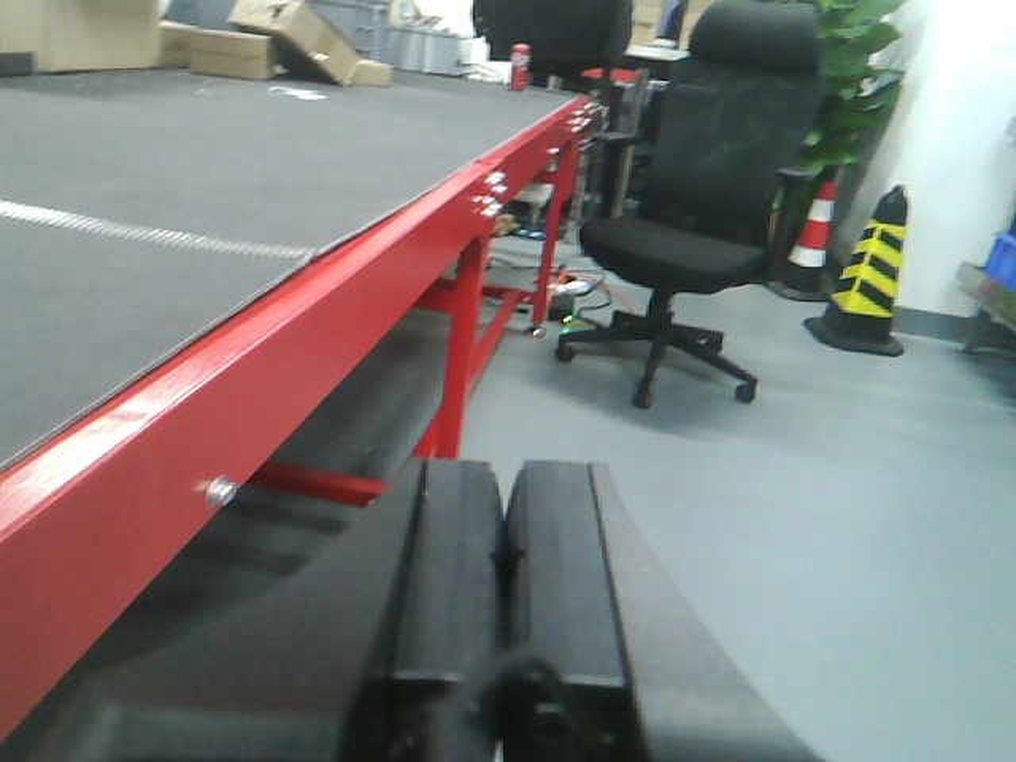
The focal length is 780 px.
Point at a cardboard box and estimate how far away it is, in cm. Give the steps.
Position in the image: (224, 54)
Edge pixels: (190, 51), (274, 58)
Span in the image = sqrt((274 - 190)^2 + (58 - 51)^2) = 84 px
Real span ≈ 19.6 cm
Depth = focal length * real span / span in the image = 780 * 19.6 / 84 = 182.0 cm
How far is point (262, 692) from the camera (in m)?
0.07
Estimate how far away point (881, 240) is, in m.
2.91
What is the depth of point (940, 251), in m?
3.07
